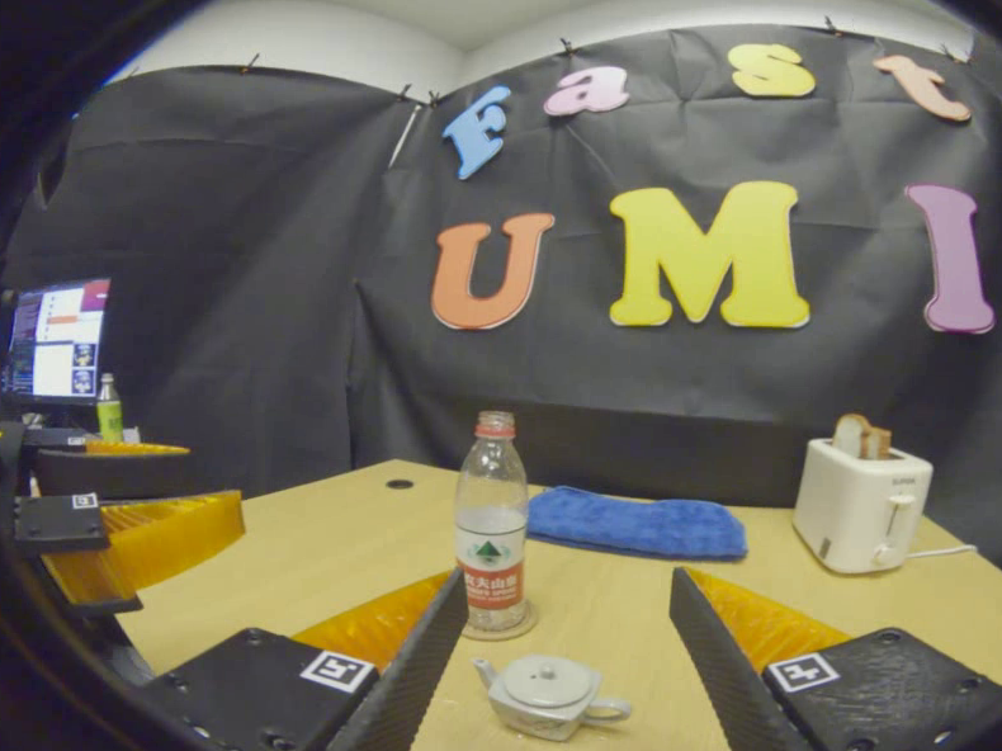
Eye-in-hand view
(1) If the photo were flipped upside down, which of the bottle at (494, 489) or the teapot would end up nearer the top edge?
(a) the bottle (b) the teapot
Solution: b
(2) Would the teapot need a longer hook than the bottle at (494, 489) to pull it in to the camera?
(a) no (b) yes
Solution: a
